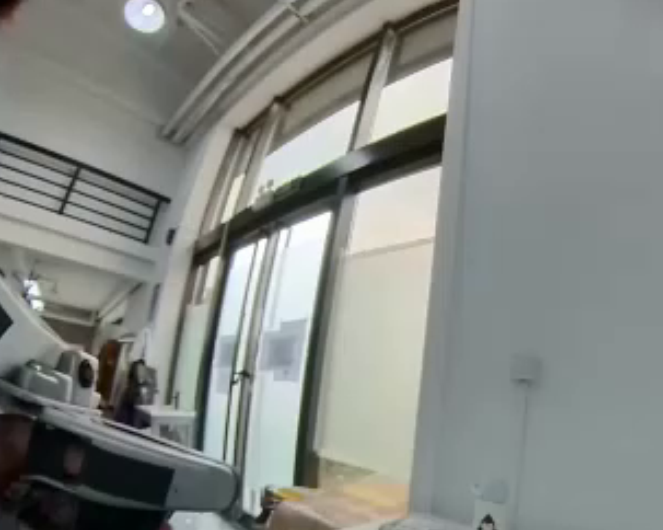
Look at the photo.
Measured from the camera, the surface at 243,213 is 11.4 ft away.
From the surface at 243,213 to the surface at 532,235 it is 9.7 ft.
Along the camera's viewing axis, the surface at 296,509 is 2.9 ft out.
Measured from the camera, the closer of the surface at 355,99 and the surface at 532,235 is the surface at 532,235.
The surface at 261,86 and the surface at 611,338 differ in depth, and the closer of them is the surface at 611,338.
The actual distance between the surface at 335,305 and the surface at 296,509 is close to 4.3 ft.
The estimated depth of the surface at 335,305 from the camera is 6.8 ft.
